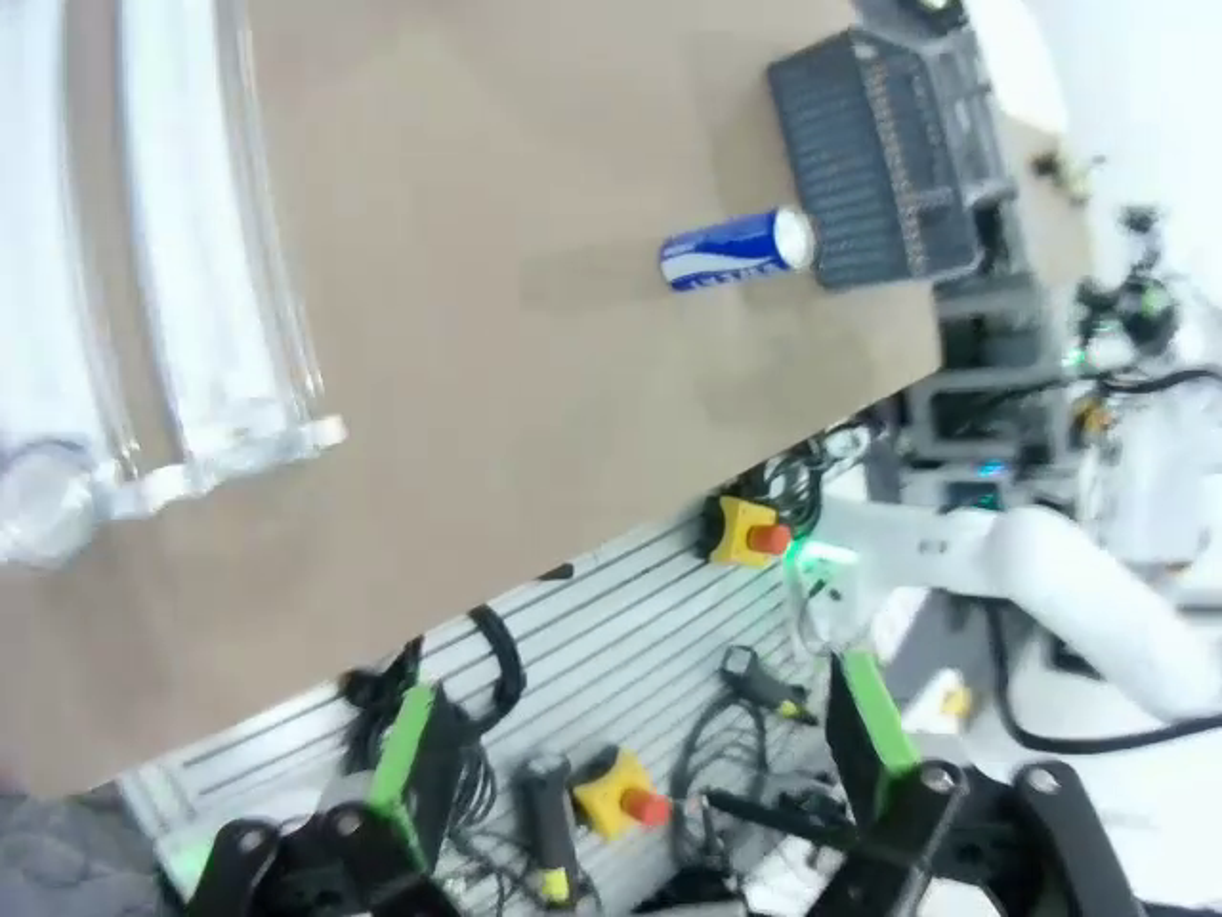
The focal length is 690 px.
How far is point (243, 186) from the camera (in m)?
0.365
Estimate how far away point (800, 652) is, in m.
0.992
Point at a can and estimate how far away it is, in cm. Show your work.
Pixel: (736, 249)
Opposite edges: (731, 218), (742, 279)
Size in pixels = sqrt((742 - 731)**2 + (279 - 218)**2) = 62 px
Physical size ~ 5.2 cm
Depth = focal length * physical size / size in pixels = 690 * 5.2 / 62 = 57.9 cm
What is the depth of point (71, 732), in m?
0.306
